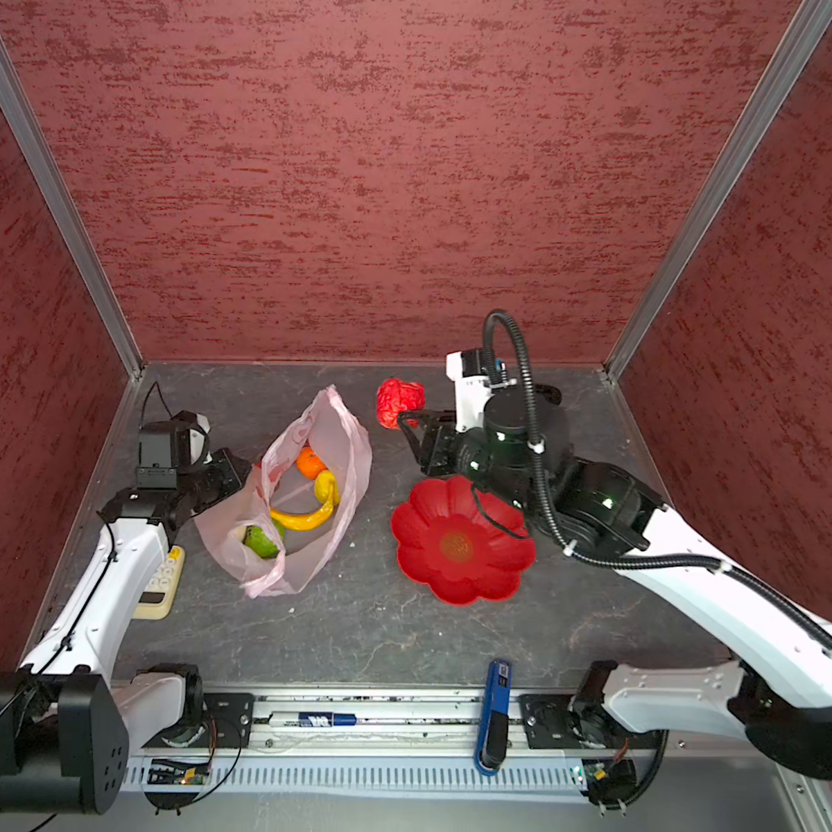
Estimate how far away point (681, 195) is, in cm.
94.3
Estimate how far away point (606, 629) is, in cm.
85.3
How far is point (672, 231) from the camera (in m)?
1.001
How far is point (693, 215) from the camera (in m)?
0.953
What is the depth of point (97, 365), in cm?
111.3
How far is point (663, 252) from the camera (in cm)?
103.7
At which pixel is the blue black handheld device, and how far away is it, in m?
(496, 702), 0.755 m
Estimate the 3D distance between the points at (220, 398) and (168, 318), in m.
0.220
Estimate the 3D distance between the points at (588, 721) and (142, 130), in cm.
112.1
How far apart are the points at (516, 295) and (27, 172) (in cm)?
97.1
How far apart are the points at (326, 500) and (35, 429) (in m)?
0.531
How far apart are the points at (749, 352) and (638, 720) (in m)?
0.632
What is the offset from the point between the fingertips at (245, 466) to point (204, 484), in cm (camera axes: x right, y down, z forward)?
-2.8, 1.2, -13.9
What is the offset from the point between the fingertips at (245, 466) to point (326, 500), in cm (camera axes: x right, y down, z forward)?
13.0, 7.3, 9.1
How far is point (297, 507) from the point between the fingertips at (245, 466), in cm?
17.6
